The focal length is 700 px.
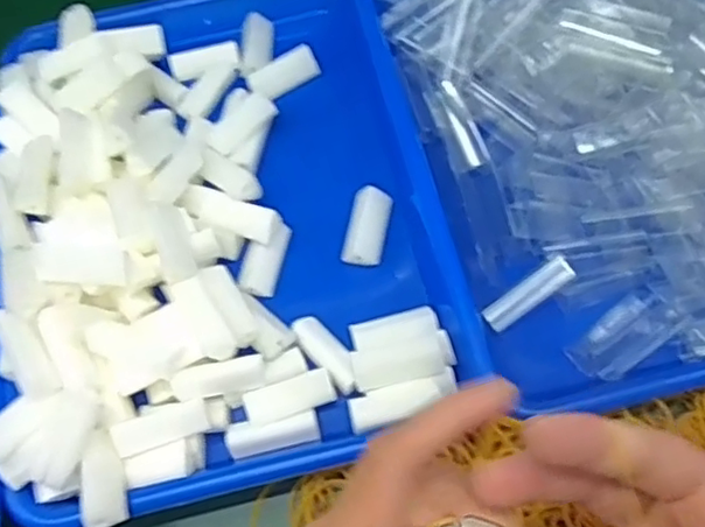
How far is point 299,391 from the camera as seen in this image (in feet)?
1.175

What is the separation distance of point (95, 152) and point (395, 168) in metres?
0.177

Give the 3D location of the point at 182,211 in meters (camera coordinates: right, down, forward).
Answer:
(-0.096, -0.029, 0.395)

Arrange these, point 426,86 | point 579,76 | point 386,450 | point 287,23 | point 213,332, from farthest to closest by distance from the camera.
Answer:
point 287,23 > point 426,86 > point 579,76 > point 213,332 > point 386,450

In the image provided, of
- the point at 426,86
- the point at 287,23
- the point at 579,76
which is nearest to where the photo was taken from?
the point at 579,76

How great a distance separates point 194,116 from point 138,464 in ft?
0.719

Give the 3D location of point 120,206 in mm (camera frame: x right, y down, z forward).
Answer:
(-124, -30, 374)

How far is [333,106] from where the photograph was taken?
1.488 ft

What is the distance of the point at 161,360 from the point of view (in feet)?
1.132

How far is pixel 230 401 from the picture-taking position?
1.184 ft

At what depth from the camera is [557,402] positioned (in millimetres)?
377

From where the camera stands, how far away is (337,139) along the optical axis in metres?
0.445

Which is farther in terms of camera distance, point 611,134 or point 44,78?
point 44,78

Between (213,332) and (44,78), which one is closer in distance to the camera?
(213,332)

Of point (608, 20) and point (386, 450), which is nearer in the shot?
point (386, 450)

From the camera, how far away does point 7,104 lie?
1.337 feet

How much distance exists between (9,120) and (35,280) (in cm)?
11.9

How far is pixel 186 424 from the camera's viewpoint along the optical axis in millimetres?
344

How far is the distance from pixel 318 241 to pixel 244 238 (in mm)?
43

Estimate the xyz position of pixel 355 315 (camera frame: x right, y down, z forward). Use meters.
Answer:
(0.002, 0.029, 0.389)

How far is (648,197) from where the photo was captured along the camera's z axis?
38.8 centimetres

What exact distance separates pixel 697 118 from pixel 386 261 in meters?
0.183
